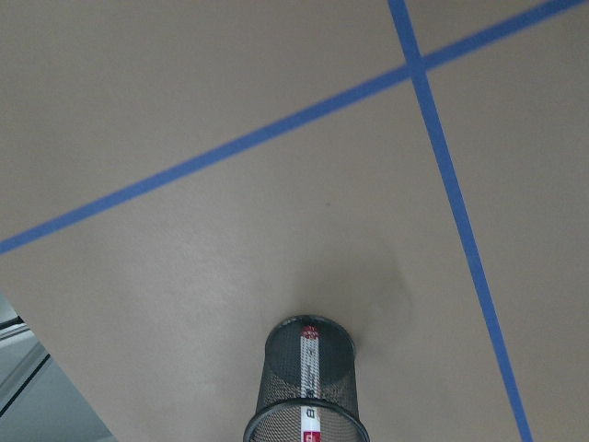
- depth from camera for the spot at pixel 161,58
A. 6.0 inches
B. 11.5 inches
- B. 11.5 inches
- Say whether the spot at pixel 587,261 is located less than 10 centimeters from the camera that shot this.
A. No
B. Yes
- A. No
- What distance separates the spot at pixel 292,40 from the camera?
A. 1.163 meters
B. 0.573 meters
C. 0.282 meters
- C. 0.282 meters
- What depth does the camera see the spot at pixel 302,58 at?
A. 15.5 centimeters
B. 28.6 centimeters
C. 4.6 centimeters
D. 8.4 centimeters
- B. 28.6 centimeters
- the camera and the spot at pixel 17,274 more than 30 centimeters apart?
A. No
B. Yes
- B. Yes
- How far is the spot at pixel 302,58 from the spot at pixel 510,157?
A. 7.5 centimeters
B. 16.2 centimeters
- B. 16.2 centimeters
